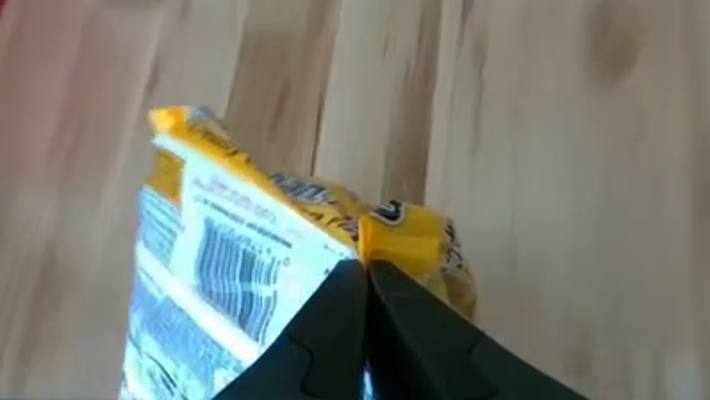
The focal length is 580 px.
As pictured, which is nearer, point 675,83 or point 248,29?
point 675,83

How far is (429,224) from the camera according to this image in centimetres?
11.3

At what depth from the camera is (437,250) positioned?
0.363ft

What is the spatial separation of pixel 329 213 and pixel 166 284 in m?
0.059

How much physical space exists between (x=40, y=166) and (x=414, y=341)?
0.239 m

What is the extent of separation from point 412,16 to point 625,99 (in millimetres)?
88

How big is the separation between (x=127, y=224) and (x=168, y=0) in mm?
112

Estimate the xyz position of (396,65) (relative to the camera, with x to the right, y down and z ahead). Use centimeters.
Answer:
(1.7, -5.5, 23.5)

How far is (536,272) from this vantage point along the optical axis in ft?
0.652

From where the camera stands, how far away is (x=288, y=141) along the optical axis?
23.4cm

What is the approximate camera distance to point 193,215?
0.467 feet

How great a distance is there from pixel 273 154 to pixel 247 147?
13 millimetres

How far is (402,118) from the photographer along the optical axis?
0.227 metres

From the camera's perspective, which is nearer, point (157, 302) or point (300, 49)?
point (157, 302)

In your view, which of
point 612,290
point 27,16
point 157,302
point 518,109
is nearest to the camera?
point 157,302

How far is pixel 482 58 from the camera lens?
229 mm

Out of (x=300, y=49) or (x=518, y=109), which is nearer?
(x=518, y=109)

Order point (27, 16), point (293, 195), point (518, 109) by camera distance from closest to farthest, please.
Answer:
point (293, 195) < point (518, 109) < point (27, 16)

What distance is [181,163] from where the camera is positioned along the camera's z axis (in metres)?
0.145

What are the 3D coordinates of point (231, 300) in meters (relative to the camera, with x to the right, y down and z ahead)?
(-0.029, 0.024, 0.134)

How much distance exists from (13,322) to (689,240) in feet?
0.842

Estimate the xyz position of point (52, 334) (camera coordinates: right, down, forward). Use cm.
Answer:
(-12.3, 5.5, 22.7)

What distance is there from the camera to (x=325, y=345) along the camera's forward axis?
0.233 ft
